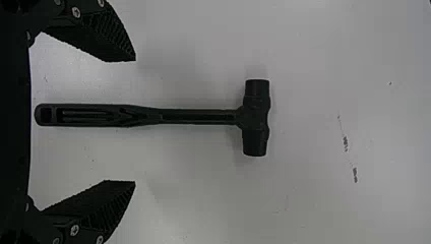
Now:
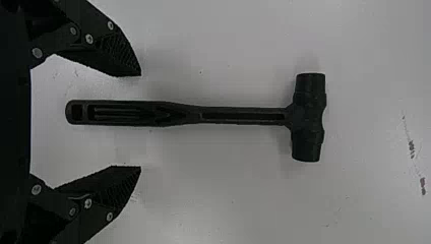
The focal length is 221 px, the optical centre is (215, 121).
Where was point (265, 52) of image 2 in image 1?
[219, 60]
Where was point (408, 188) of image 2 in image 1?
[343, 177]
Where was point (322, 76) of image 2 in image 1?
[266, 82]
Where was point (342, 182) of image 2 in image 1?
[288, 173]
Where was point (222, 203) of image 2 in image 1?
[183, 195]
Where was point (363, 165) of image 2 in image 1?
[306, 158]
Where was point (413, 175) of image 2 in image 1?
[347, 166]
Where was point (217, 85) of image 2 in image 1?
[176, 90]
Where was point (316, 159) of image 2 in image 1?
[263, 154]
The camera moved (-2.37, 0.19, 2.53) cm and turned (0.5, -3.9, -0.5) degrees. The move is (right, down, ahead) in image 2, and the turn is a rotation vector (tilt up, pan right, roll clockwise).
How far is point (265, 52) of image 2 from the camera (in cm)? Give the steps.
In image 1: (219, 60)
Lens distortion: small
With the camera's turn undone = (219, 60) rotated by (-0.5, 3.9, 0.5) degrees = (235, 62)
Disparity in x = 235 - 265 = -30 px
Pixels from centre = 235 - 215 = 20 px
Depth = (focal length * move right - pixels from centre * move ahead) / disparity = (221 * (-2.37) - 20 * 2.53) / (-30) = (-523.77 - 50.6) / (-30) = -574.37 / (-30) = 19.1 cm
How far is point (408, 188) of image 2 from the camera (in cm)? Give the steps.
In image 1: (343, 177)
Lens distortion: small
With the camera's turn undone = (343, 177) rotated by (-0.5, 3.9, 0.5) degrees = (364, 183)
Disparity in x = 364 - 408 = -44 px
Pixels from centre = 364 - 215 = 149 px
Depth = (focal length * move right - pixels from centre * move ahead) / disparity = (221 * (-2.37) - 149 * 2.53) / (-44) = (-523.77 - 376.97) / (-44) = -900.74 / (-44) = 20.5 cm
